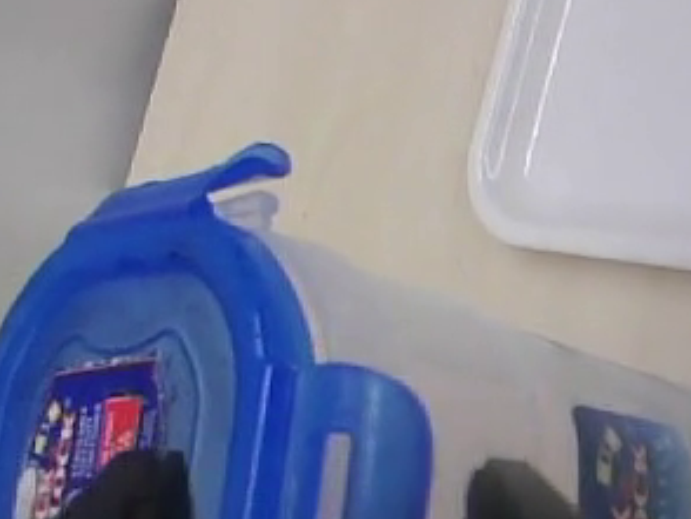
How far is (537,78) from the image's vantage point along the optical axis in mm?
366

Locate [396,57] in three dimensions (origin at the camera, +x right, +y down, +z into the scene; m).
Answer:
(0.019, -0.077, 0.443)

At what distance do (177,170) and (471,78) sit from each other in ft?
0.672

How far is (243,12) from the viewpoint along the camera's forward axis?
0.548 m

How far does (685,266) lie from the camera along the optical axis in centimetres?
30.6

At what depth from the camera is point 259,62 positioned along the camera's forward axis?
1.723ft

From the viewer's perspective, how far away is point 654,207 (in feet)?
1.061

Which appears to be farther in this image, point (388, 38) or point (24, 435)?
point (388, 38)

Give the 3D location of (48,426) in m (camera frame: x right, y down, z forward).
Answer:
(-0.045, 0.025, 0.175)

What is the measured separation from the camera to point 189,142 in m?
0.561

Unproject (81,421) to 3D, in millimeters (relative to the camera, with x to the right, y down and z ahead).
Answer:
(-39, 24, 168)

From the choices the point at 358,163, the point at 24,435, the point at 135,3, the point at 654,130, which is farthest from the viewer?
the point at 135,3

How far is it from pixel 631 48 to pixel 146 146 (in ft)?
1.024

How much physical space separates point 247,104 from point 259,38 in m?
0.032

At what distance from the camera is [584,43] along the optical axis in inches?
14.17

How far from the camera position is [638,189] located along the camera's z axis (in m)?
0.330

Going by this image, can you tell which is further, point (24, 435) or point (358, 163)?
point (358, 163)

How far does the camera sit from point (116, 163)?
586 millimetres

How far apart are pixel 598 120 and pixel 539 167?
0.024 meters

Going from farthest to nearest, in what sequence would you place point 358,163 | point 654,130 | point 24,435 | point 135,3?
point 135,3
point 358,163
point 654,130
point 24,435

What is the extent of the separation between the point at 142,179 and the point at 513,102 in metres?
0.267

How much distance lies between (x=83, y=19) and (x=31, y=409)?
420mm
